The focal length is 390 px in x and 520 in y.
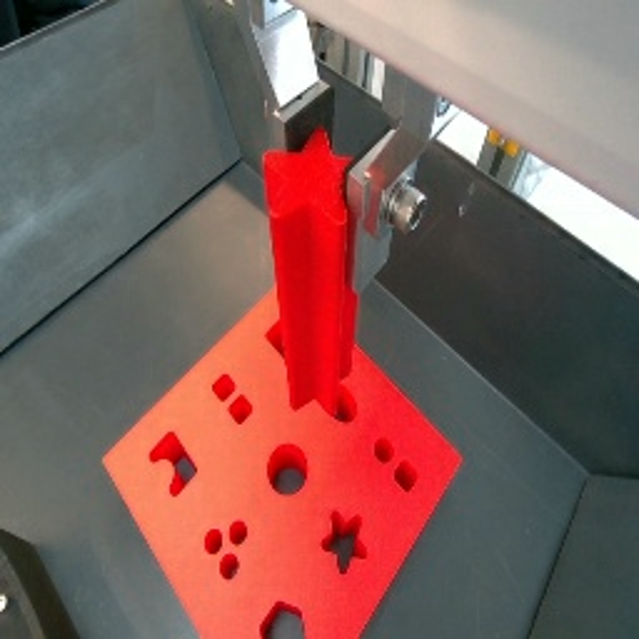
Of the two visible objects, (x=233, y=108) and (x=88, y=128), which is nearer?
(x=88, y=128)

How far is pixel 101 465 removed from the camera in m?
0.390

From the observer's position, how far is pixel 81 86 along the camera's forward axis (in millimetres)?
453

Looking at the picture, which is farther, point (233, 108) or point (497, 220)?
point (233, 108)

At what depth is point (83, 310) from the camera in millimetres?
471

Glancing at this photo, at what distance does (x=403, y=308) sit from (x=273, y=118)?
388 mm

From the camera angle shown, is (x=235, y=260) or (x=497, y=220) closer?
(x=497, y=220)

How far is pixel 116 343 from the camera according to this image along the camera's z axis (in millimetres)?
452

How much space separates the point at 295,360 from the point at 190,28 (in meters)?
0.499

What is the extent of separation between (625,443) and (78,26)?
0.655 m

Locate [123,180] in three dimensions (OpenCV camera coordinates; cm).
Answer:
(-24.4, -13.4, 50.0)

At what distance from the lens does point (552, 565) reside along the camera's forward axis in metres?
0.366

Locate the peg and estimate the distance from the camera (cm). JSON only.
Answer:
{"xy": [313, 275], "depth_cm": 13.9}

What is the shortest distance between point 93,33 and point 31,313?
257 millimetres

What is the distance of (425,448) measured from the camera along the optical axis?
0.359m

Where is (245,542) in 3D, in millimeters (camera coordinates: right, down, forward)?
(-55, 138, 319)

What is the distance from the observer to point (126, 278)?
1.624 feet

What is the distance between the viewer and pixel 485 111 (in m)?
0.070
